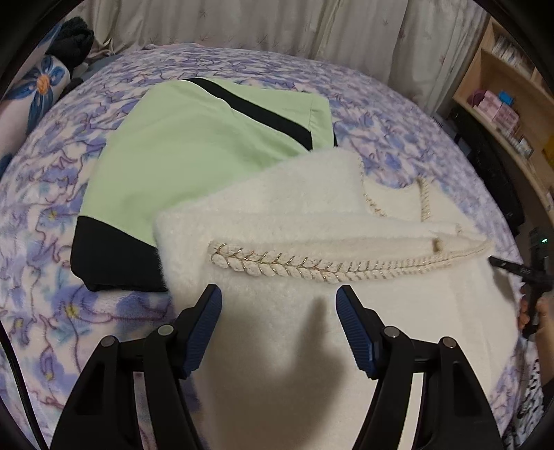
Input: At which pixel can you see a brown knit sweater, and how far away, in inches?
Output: No brown knit sweater visible
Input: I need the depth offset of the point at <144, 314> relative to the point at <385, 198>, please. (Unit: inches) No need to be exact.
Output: -5 inches
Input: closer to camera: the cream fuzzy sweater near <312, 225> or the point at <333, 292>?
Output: The point at <333, 292>
